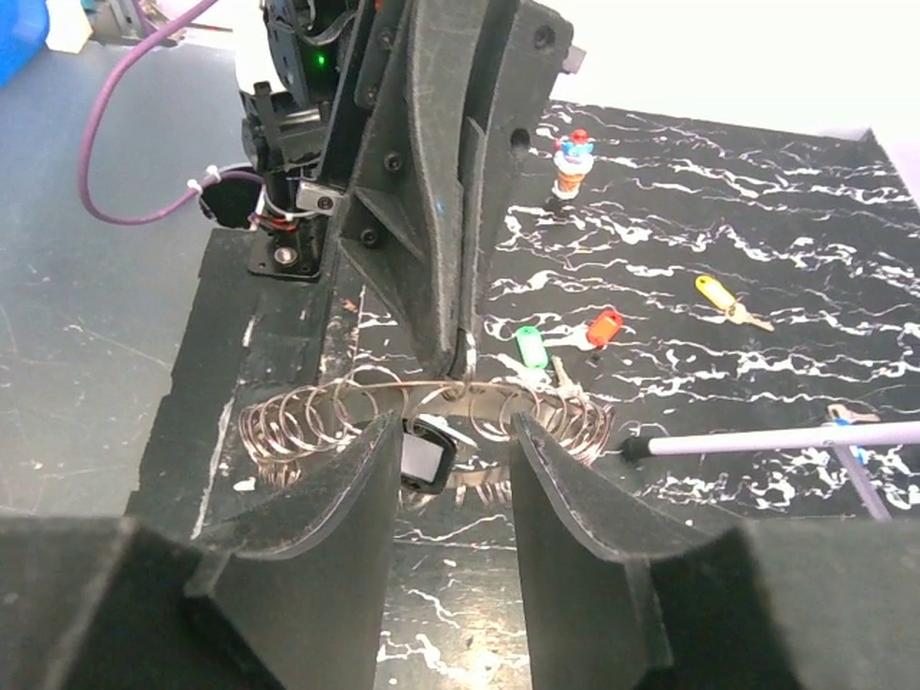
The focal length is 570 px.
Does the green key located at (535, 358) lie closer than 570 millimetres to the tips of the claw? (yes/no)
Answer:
yes
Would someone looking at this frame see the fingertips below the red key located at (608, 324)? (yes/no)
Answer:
yes
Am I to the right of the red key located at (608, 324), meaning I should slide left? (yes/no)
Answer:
no
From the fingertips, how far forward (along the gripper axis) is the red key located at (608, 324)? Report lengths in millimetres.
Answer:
302 millimetres
